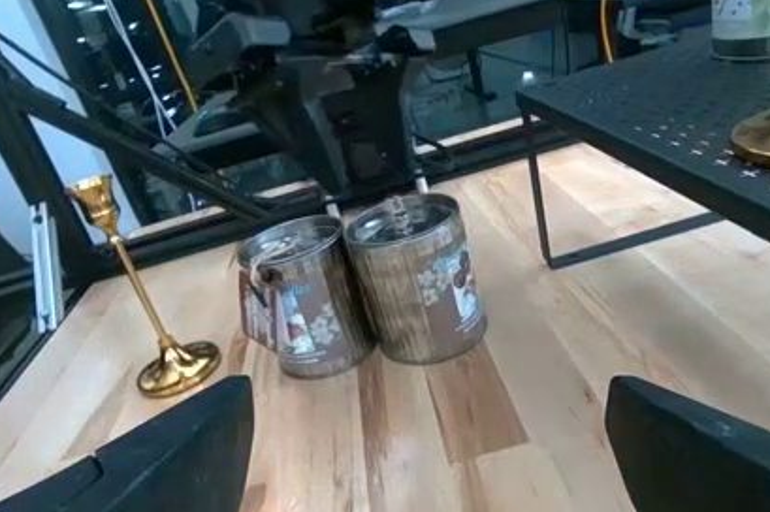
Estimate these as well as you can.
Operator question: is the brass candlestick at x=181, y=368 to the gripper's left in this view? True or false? true
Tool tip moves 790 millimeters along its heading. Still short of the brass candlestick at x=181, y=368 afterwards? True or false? false
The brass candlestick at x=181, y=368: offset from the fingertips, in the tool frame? 169 millimeters to the left, then 160 millimeters down, then 322 millimeters forward
